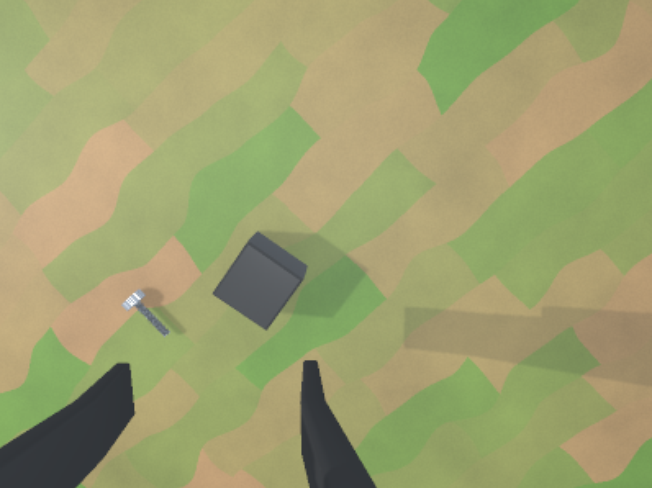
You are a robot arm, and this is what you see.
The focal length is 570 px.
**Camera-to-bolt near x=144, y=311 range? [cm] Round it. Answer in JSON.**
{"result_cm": 23}

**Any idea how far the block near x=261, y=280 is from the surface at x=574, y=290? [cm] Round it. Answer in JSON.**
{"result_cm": 13}

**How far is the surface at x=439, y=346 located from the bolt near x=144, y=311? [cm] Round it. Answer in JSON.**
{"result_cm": 12}

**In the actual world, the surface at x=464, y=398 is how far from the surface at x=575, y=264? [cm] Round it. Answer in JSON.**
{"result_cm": 7}

